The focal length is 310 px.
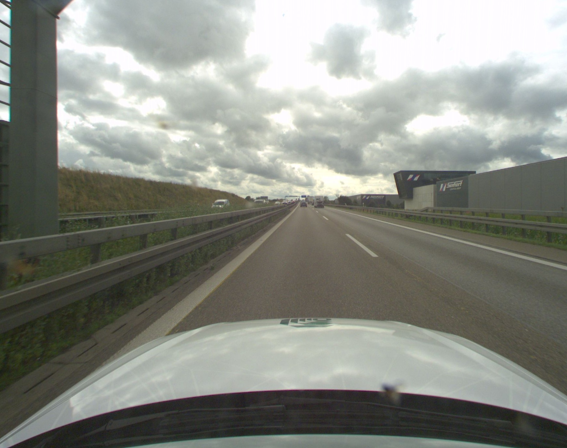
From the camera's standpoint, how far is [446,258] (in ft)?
26.4

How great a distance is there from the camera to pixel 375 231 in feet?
51.5

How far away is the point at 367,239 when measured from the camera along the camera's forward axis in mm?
12384

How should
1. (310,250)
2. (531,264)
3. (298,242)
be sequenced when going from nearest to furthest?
(531,264) < (310,250) < (298,242)

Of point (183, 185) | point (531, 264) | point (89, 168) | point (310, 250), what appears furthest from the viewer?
point (183, 185)

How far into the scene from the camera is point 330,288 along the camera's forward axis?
5522mm

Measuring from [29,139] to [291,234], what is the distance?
1111 cm

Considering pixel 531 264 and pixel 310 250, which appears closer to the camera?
pixel 531 264

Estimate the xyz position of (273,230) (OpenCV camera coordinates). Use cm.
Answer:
(-44, 33, 1695)

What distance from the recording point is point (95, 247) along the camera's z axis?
452 cm

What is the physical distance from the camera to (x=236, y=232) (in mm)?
11448

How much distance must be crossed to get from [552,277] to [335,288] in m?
4.37

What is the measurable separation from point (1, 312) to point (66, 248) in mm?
991

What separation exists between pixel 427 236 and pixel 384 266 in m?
6.90

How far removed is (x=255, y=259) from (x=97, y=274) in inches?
186

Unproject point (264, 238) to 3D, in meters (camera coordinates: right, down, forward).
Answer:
(-0.75, 0.58, 13.40)

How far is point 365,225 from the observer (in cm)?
1952

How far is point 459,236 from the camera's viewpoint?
12.8 m

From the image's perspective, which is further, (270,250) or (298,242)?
(298,242)

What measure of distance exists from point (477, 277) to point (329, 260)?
3.40m

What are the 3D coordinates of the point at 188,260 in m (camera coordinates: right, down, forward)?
(-2.00, 0.75, 6.89)

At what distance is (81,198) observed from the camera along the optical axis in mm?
35291

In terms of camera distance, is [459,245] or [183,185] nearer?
[459,245]
